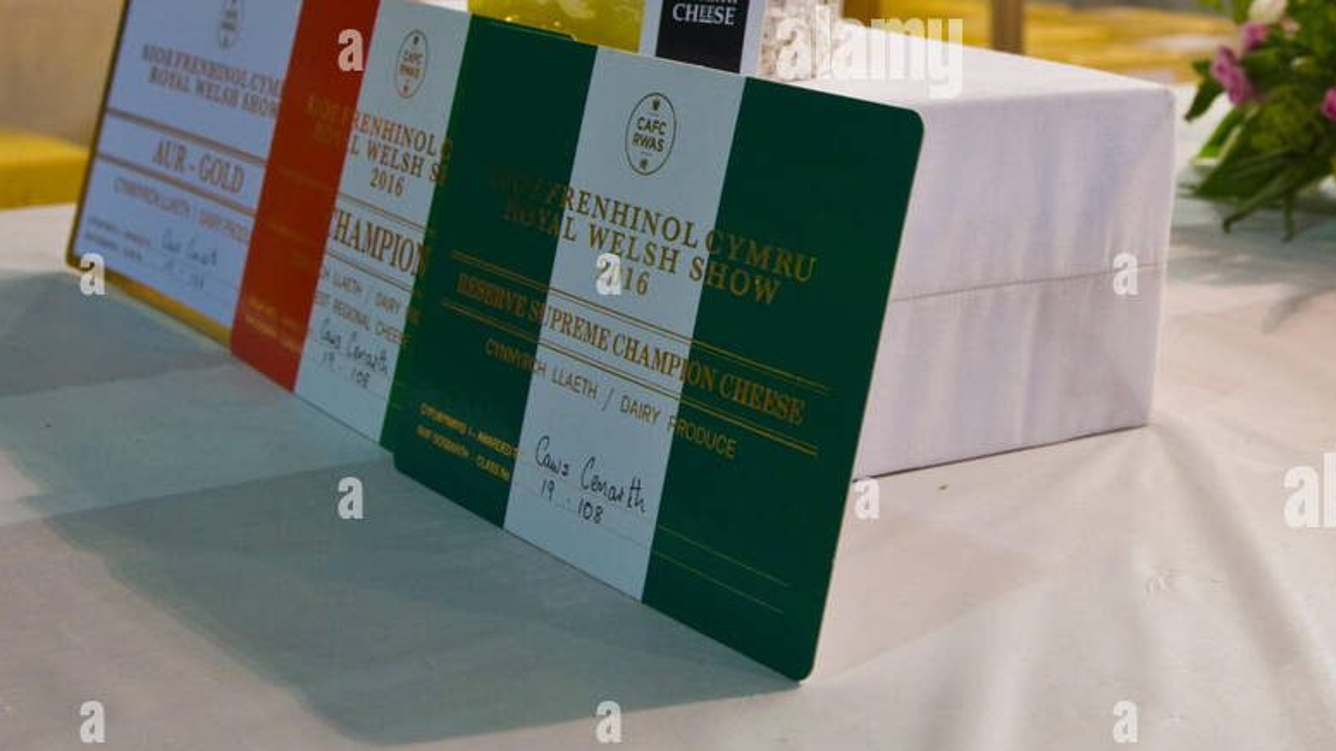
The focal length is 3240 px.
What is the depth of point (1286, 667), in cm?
115.8
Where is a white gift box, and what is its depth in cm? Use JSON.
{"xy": [1013, 250], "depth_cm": 133.5}
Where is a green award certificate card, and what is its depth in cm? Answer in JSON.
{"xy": [653, 322], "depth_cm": 121.2}
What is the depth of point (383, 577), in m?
1.204
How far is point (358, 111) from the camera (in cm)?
139.5
